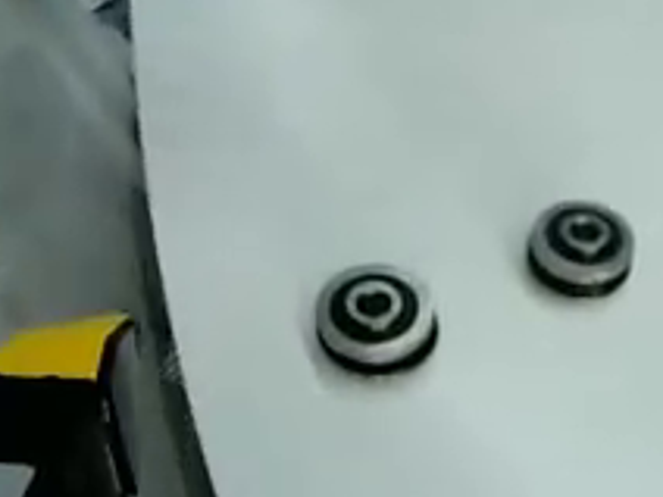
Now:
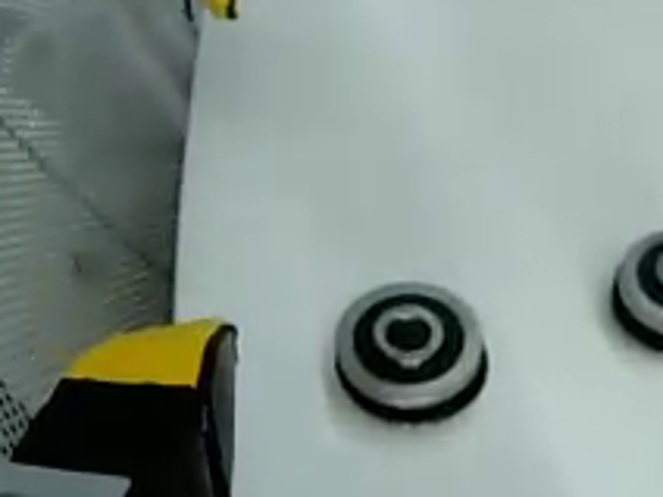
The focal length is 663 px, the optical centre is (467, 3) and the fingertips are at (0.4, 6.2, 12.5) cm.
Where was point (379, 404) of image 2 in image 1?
[355, 361]
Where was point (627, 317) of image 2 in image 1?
[543, 273]
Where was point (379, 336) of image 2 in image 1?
[351, 307]
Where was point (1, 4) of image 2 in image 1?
out of view
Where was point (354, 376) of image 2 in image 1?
[333, 340]
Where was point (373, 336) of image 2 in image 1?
[346, 307]
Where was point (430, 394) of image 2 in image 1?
[396, 351]
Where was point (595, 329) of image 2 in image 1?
[518, 286]
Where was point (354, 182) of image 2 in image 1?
[295, 184]
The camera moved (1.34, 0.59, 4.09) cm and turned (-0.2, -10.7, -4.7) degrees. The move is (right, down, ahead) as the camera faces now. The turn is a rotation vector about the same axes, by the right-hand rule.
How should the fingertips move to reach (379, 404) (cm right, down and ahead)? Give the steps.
In image 1: (355, 361)
Lens distortion: too large to triangulate
Depth ≈ 15.4 cm
Right of the camera ≈ -2.4 cm
Down from the camera ≈ 10.8 cm
Offset = (right, down, depth) − fingertips = (-2.4, 10.8, 15.4) − (0.4, 6.2, 12.5) = (-2.8, 4.6, 2.9) cm
Between the fingers? no
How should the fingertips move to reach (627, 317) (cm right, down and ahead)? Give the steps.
In image 1: (543, 273)
Lens distortion: too large to triangulate
Depth ≈ 18.6 cm
Right of the camera ≈ 5.0 cm
Down from the camera ≈ 9.8 cm
Offset = (right, down, depth) − fingertips = (5.0, 9.8, 18.6) − (0.4, 6.2, 12.5) = (4.6, 3.6, 6.1) cm
Between the fingers? no
